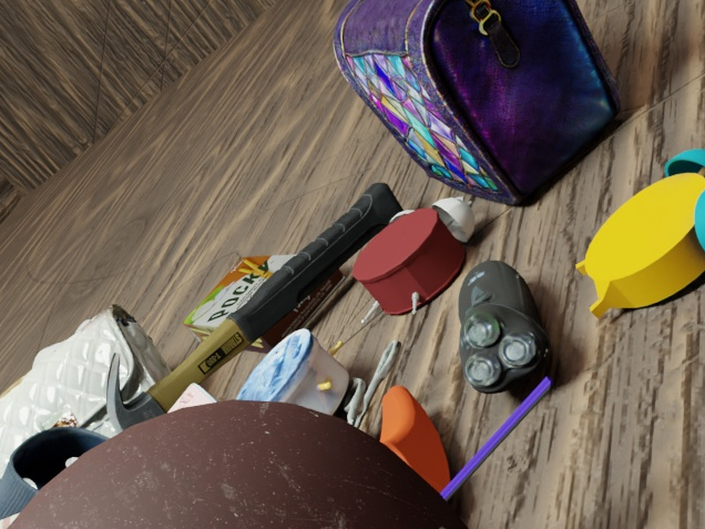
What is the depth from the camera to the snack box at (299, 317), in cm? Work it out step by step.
Edges: (184, 325), (344, 274)
Real span across the view ≈ 16.8 cm
Span in pixels = √((344 − 184)² + (325 − 274)²) = 168 px
Focal length ≈ 1020 px
Depth = focal length × real span ÷ span in pixels = 1020 × 16.8 ÷ 168 = 102.0 cm
